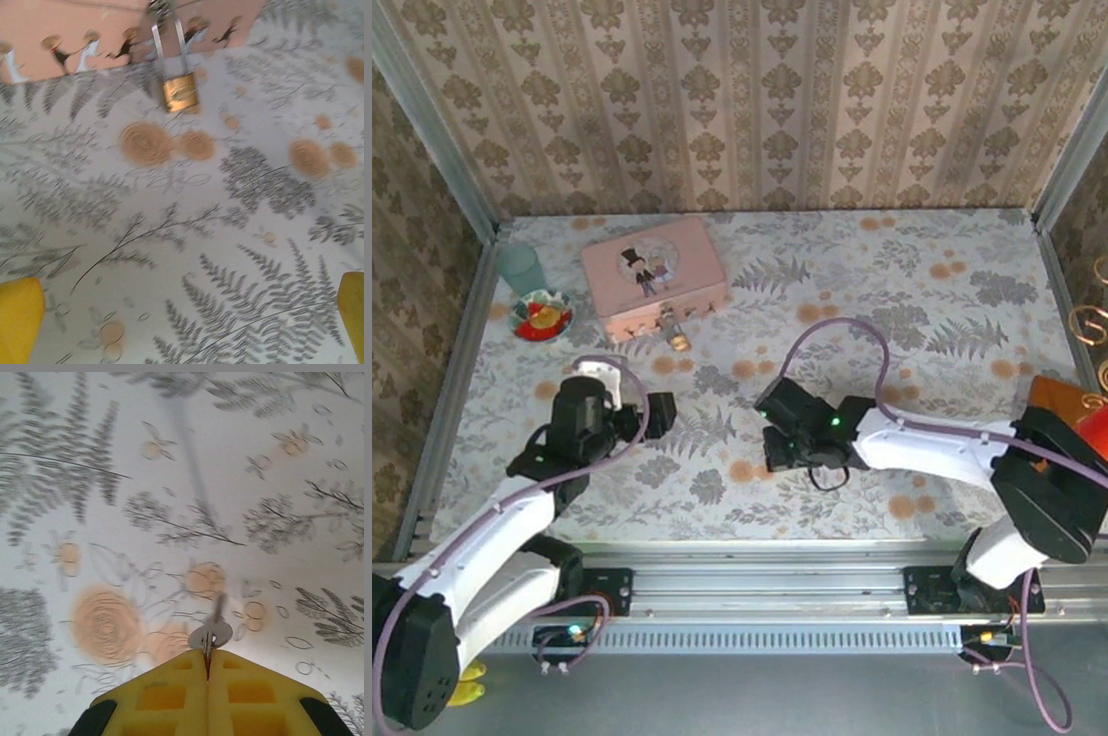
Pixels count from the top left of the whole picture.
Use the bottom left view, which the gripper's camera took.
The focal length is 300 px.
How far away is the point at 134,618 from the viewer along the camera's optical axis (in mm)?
148

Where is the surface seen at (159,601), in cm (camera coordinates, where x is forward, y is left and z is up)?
(14.3, 1.0, -2.3)

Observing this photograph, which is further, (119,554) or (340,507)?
(119,554)

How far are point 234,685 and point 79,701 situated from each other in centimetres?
12.3

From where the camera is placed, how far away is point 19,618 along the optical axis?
0.170 metres

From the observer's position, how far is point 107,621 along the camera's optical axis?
0.153 meters

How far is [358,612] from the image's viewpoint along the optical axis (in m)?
0.116

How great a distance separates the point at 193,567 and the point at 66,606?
0.240 ft

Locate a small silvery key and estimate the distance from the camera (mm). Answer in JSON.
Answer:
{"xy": [211, 626], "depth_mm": 136}

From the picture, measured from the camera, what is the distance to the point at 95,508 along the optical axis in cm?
15.1

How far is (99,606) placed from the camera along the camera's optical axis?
154 mm

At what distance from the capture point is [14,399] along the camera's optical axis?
0.532 ft

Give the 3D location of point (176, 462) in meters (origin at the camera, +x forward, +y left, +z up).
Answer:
(0.136, 0.002, 0.042)

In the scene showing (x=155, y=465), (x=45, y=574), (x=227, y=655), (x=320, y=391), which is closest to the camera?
(x=227, y=655)

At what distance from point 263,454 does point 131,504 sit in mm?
65

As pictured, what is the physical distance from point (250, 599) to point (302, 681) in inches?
1.63

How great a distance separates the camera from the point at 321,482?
117 mm

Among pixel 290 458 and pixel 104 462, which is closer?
pixel 290 458
